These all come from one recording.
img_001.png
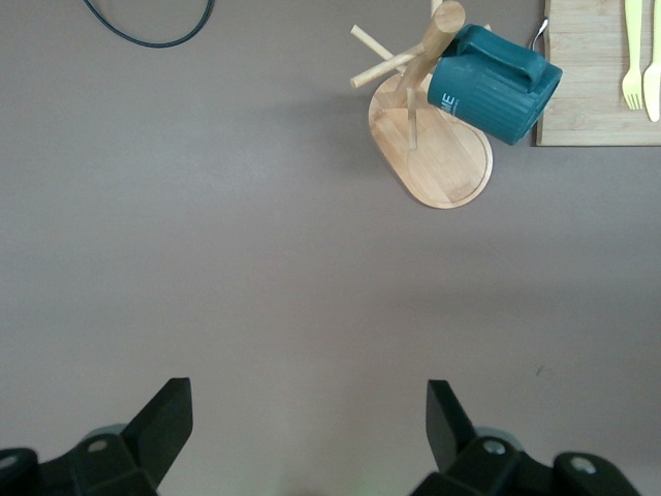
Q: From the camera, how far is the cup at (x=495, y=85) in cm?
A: 34.9 cm
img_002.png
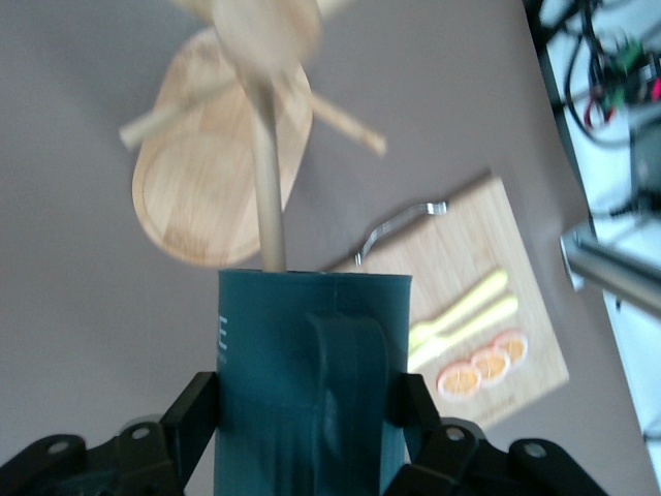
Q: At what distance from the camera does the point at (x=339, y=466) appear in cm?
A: 11.1 cm
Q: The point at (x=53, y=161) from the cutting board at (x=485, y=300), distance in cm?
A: 46.3 cm
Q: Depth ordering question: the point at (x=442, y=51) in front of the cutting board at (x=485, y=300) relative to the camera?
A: yep
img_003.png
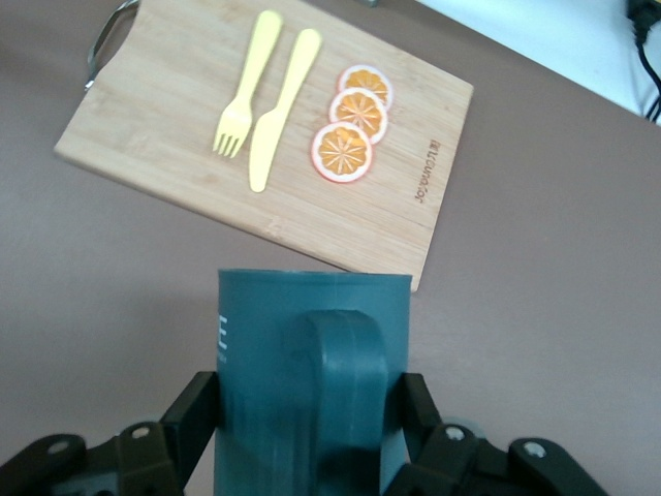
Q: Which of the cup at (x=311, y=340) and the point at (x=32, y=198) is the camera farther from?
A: the point at (x=32, y=198)
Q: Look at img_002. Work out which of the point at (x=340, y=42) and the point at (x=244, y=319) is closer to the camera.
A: the point at (x=244, y=319)
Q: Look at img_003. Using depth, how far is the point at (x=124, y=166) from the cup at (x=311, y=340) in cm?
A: 28.6 cm
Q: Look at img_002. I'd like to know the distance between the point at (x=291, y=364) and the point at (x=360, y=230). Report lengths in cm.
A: 32.0 cm
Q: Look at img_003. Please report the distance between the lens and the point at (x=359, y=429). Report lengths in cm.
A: 11.0 cm
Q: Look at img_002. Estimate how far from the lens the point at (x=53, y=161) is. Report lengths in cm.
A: 34.6 cm
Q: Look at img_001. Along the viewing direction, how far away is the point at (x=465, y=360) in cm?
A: 65.1 cm
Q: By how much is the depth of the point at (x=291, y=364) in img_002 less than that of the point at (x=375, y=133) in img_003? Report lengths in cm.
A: 26.3 cm
